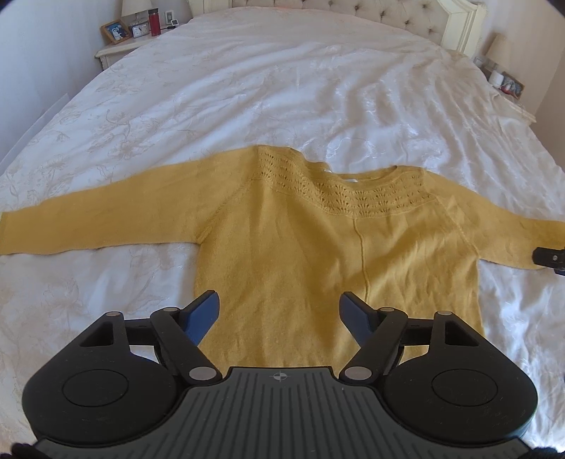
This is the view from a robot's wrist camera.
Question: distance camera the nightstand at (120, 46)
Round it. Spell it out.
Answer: Ninety-five centimetres.

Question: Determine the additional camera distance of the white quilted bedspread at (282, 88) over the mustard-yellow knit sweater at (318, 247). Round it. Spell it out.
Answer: Twenty centimetres.

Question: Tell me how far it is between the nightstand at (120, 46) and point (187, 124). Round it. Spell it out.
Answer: One hundred twenty-four centimetres.

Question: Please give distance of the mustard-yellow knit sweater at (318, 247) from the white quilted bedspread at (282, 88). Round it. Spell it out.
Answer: Thirty-nine centimetres.

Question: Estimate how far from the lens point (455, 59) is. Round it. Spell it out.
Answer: Eighty-four centimetres.

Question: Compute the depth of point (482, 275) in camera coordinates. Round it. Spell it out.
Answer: Thirty centimetres.

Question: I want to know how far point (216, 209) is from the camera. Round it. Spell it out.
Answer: Thirty-two centimetres.

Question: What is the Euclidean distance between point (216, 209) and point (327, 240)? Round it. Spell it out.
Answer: Fourteen centimetres.

